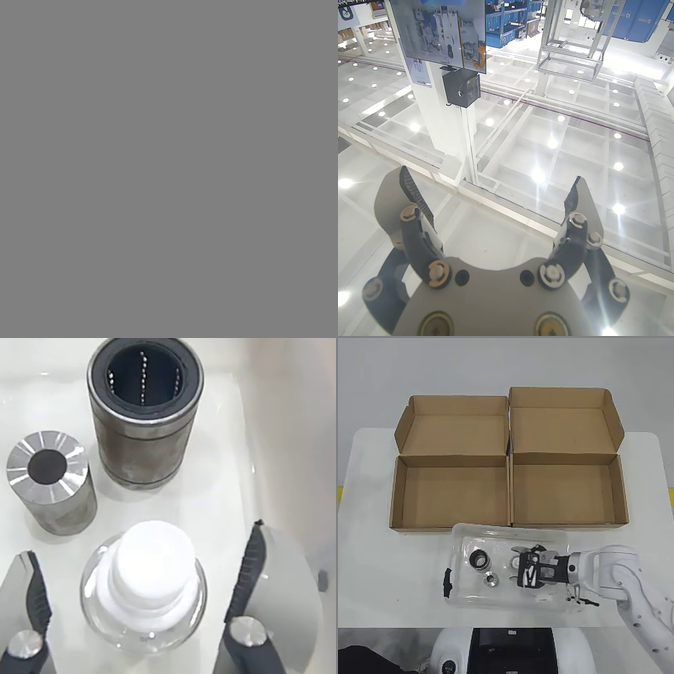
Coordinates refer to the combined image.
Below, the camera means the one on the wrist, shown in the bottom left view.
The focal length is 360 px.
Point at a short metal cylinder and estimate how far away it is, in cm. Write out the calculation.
Pixel: (51, 482)
Edges: (24, 503), (88, 460)
Span in pixels = sqrt((88 - 24)^2 + (503 - 460)^2) = 77 px
Physical span: about 3.5 cm
Distance from the camera = focal length * physical span / span in pixels = 360 * 3.5 / 77 = 16.4 cm
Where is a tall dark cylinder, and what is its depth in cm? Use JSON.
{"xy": [144, 411], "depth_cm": 15.1}
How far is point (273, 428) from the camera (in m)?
0.203
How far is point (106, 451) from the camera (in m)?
0.189
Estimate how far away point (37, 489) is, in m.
0.162
